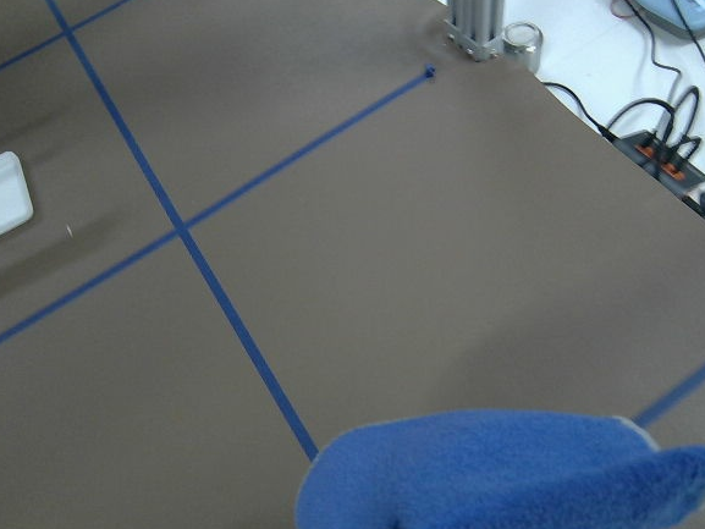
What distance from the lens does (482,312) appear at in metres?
0.496

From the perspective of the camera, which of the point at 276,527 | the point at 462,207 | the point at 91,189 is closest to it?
the point at 276,527

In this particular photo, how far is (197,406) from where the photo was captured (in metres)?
0.499

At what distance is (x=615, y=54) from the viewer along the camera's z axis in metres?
0.735

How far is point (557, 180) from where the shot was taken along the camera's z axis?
54.4 cm

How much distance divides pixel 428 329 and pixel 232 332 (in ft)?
0.592

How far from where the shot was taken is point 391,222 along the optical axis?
55.4cm

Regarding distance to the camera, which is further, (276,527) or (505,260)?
(505,260)

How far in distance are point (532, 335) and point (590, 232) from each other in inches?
4.56

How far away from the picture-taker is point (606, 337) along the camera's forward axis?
0.468 m

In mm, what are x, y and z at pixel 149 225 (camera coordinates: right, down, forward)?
(-215, -41, 600)

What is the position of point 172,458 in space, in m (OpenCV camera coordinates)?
(-0.152, 0.164, 0.481)

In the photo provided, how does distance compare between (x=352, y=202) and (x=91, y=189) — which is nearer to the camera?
(x=352, y=202)

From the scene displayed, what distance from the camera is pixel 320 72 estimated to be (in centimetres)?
66.5

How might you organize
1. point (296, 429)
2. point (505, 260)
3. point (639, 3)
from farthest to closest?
point (639, 3) > point (505, 260) > point (296, 429)

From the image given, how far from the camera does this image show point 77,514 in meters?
0.471

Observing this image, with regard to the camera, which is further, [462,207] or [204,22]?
[204,22]

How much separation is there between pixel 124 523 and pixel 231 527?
0.300 feet

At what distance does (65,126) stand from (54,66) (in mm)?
119

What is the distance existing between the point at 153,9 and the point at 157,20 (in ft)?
0.080

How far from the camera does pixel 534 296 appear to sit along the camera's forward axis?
495 mm

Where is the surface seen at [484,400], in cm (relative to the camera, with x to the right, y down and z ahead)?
(10.8, 11.1, 46.1)

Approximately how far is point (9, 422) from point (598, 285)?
0.544 metres
